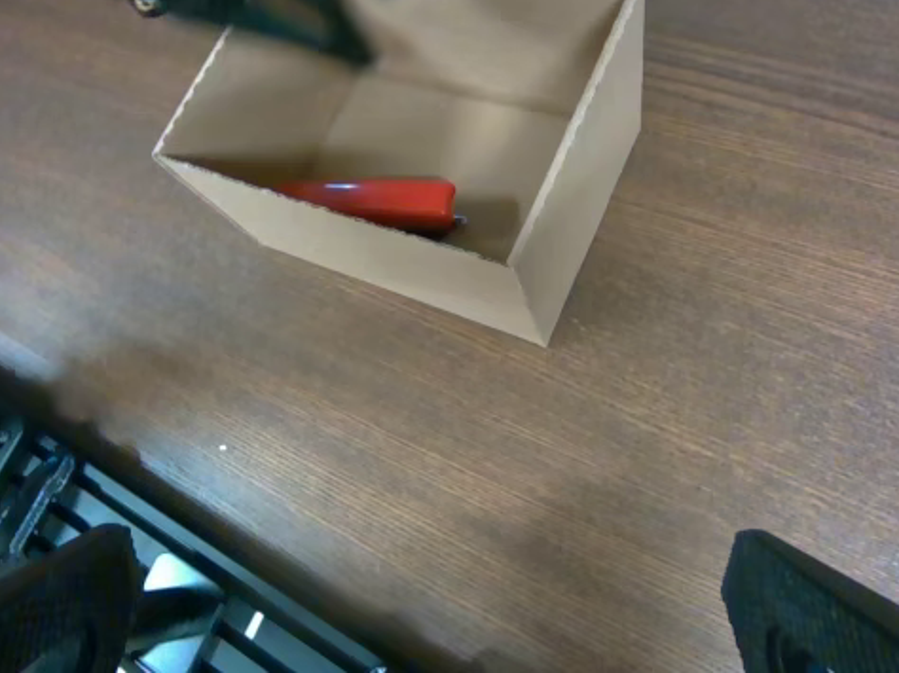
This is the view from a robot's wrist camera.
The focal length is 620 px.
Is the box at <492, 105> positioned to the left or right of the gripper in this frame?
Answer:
right
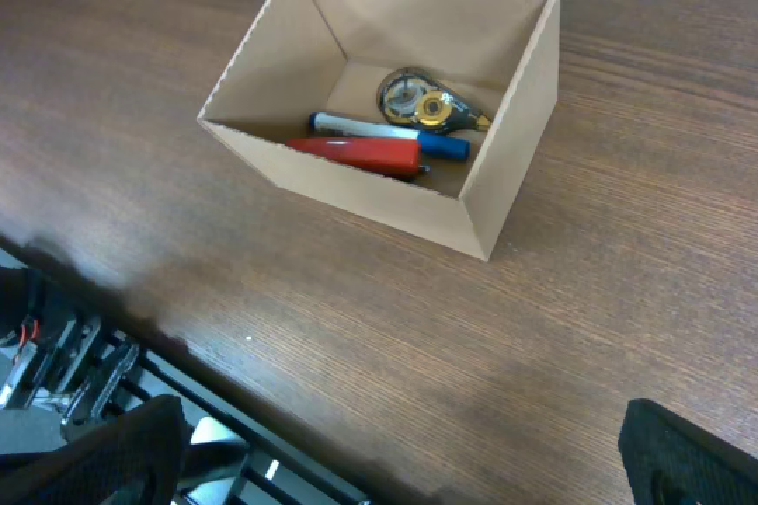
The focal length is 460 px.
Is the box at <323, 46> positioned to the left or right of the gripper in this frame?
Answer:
left
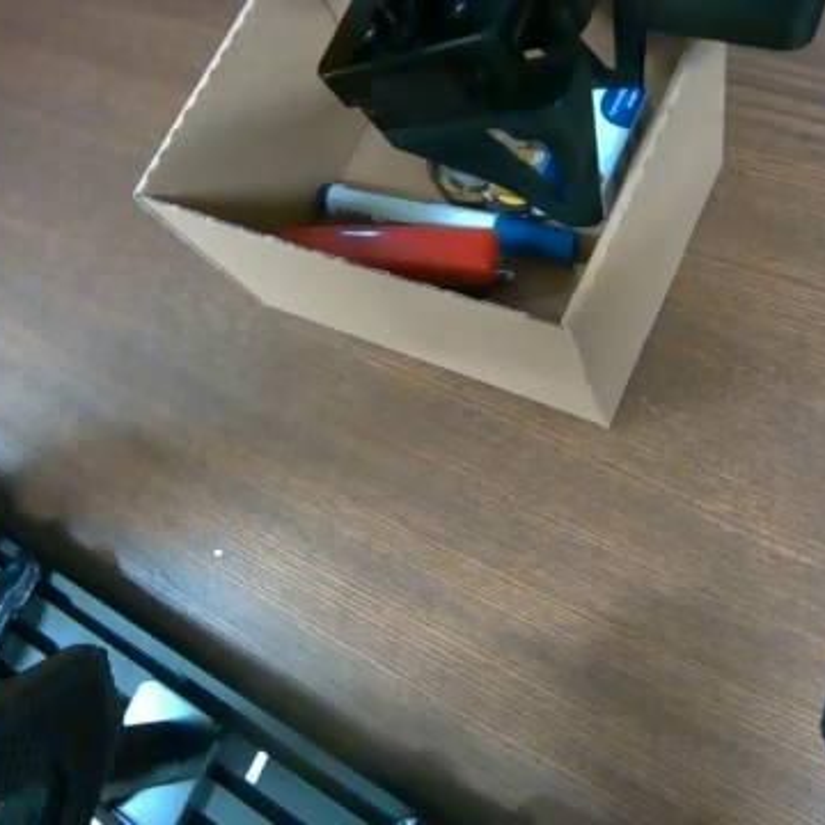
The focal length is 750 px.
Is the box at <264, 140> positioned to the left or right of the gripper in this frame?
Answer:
left
